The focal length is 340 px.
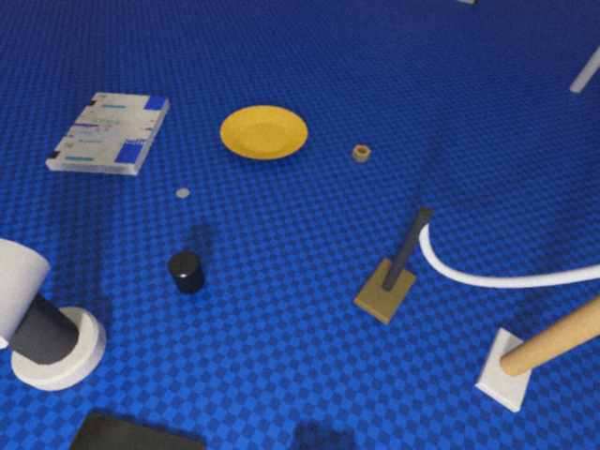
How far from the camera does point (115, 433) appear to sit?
15.59 inches

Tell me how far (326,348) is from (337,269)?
0.13 m

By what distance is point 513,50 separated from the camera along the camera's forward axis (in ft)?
3.61

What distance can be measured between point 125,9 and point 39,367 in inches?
46.08

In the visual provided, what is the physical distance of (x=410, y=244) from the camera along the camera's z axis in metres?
0.42

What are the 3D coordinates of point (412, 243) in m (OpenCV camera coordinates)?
(0.138, 0.022, 0.422)

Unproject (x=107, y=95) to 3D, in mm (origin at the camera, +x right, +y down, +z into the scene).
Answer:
(-444, -299, 794)

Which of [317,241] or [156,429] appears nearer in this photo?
[156,429]

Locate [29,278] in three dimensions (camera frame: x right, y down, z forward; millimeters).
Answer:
(-262, 52, 334)

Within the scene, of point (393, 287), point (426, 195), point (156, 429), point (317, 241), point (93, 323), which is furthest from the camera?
point (426, 195)

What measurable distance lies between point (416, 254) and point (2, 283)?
1.775ft

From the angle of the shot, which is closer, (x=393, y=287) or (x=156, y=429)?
(x=156, y=429)

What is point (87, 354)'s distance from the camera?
425 millimetres

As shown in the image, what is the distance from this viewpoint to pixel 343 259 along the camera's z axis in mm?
571

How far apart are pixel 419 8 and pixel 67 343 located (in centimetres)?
147.0

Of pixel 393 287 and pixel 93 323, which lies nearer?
pixel 93 323

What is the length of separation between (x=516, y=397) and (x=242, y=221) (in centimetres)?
47.0

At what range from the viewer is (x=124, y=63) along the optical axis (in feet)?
3.03

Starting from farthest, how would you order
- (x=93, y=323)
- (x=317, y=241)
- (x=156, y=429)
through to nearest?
(x=317, y=241), (x=93, y=323), (x=156, y=429)

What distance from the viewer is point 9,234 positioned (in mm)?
566

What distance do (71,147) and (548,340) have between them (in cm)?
82.9

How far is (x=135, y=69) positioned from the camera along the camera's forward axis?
0.91 metres

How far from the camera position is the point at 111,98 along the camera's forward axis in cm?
78.5
